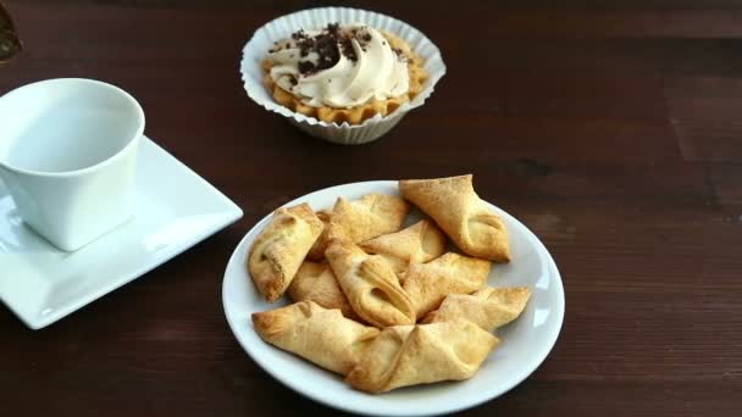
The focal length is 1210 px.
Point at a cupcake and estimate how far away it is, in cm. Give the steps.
Pixel: (341, 71)
Endpoints: (241, 68), (441, 76)
Apparent size = sqrt((441 - 241)^2 + (76 - 68)^2) = 200 px
Actual size ≈ 10.9 cm
Distance from the camera = focal length * actual size / apparent size = 1210 * 10.9 / 200 = 65.9 cm
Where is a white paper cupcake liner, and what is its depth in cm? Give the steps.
Pixel: (319, 22)
Endpoints: (241, 64), (438, 78)
Apparent size = sqrt((438 - 241)^2 + (78 - 64)^2) = 197 px
Actual size ≈ 11.3 cm
Distance from the camera = focal length * actual size / apparent size = 1210 * 11.3 / 197 = 69.4 cm
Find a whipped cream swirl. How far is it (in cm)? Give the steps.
Pixel: (339, 66)
Endpoints: (269, 59), (407, 71)
Apparent size = sqrt((407 - 269)^2 + (71 - 59)^2) = 139 px
Actual size ≈ 7.5 cm
Distance from the camera = focal length * actual size / apparent size = 1210 * 7.5 / 139 = 65.3 cm
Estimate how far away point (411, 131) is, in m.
0.667
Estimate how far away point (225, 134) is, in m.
0.653
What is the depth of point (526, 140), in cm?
66.5
